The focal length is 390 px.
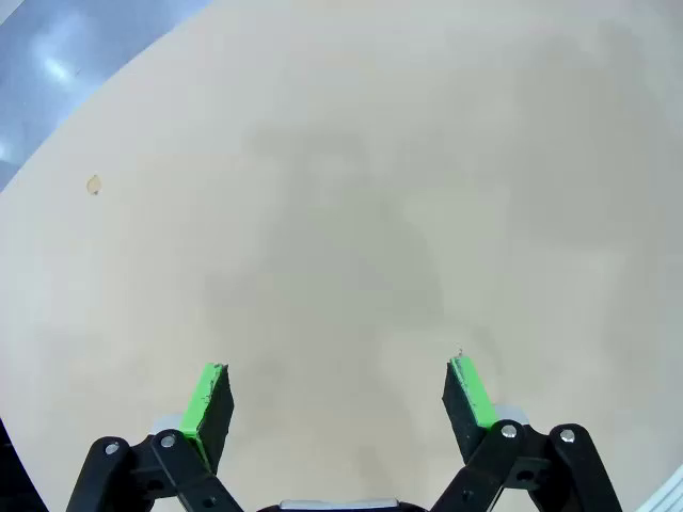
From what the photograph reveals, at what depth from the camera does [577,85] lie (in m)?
0.255

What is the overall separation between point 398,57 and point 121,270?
27.5cm

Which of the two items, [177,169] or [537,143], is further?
[177,169]

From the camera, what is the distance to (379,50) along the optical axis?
0.274 meters

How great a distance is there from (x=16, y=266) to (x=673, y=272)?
1.944 ft

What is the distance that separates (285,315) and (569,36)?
0.338 metres

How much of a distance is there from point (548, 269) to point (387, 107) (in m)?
0.163

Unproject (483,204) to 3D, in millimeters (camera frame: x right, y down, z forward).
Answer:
(99, -40, 252)

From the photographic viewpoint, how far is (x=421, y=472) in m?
0.234

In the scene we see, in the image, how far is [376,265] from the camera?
25.4 centimetres

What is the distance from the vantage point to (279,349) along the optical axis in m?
0.254

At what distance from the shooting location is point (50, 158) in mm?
298

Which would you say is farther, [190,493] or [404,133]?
[404,133]

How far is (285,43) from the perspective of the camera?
0.284 metres

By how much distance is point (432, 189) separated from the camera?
0.842 feet

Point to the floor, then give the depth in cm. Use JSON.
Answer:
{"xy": [64, 54], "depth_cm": 142.1}

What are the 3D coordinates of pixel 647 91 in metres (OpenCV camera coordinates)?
(0.281, -0.156, 0.248)
